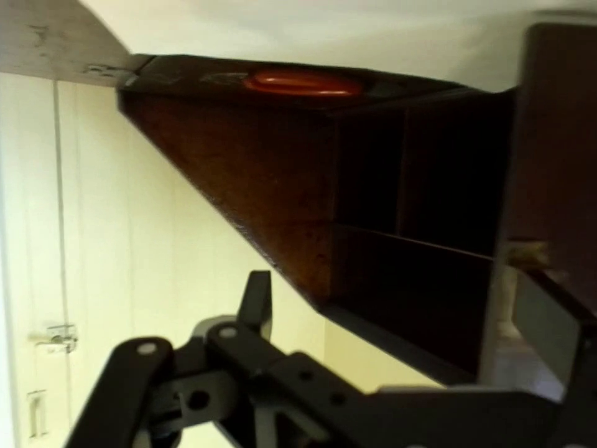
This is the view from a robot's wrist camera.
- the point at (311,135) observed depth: 20.5 inches
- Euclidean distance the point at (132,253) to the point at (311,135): 18.7 inches
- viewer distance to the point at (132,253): 33.0 inches
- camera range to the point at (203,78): 14.3 inches
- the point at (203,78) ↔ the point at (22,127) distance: 20.3 inches
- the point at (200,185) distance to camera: 19.0 inches
